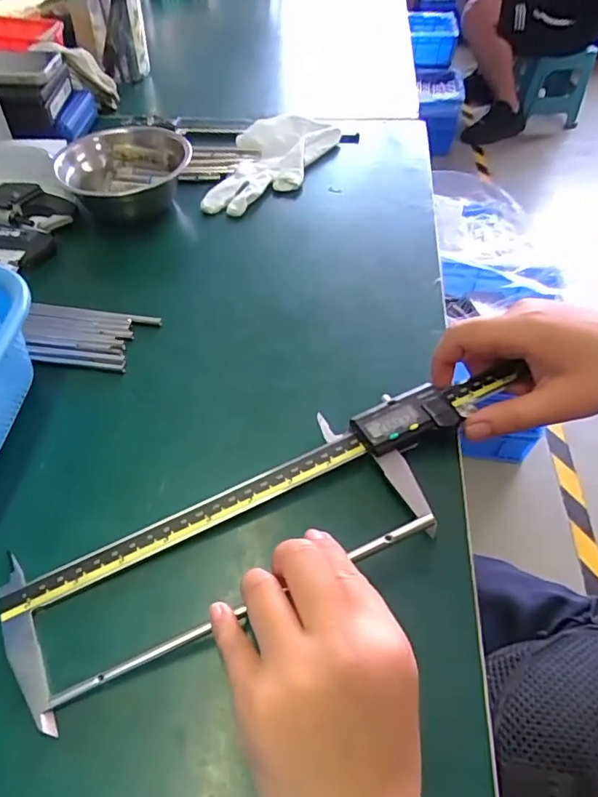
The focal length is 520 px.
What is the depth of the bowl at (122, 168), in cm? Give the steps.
Endpoints: (53, 162), (189, 162)
Physical span ≈ 13.3 cm
Apparent span = 189 − 53 = 136 px
Distance = focal length × physical span ÷ apparent span = 520 × 13.3 ÷ 136 = 50.9 cm
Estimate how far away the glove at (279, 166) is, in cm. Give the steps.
Endpoints: (298, 115), (211, 215)
Physical span ≈ 13.4 cm
Apparent span = √((298 − 211)² + (215 − 115)²) = 133 px
Distance = focal length × physical span ÷ apparent span = 520 × 13.4 ÷ 133 = 52.4 cm
